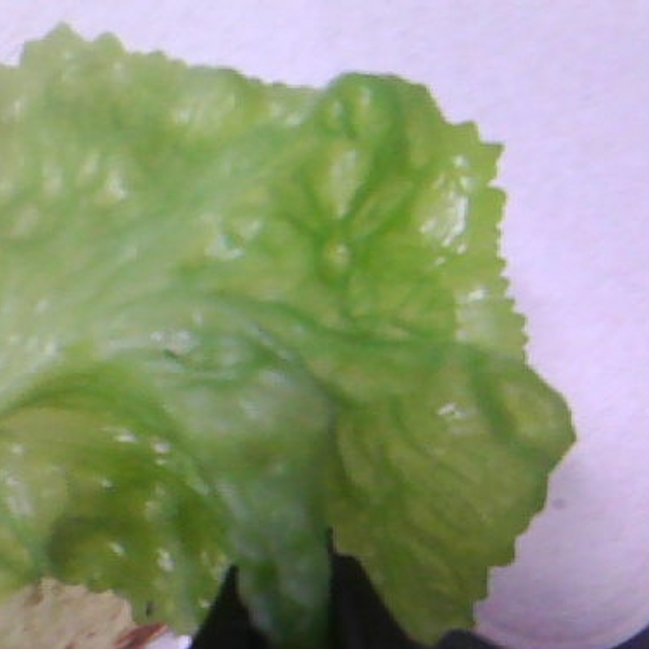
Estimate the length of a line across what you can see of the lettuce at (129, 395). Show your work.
True size ≈ 9.3 cm
Opposite edges: (87, 42), (157, 619)
Size in the image = √((157 − 87)² + (619 − 42)²) = 581 px
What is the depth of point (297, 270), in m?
0.124
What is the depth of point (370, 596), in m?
0.102
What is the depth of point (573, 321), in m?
0.233
